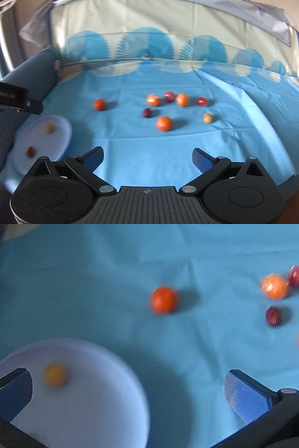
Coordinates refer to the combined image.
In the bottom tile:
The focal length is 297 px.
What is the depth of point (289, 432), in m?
0.075
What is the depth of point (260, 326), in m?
0.367
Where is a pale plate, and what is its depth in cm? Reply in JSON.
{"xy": [99, 416], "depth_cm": 29.5}
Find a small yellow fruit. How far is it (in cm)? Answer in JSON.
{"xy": [54, 373], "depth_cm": 31.8}
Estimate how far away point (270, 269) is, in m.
0.433
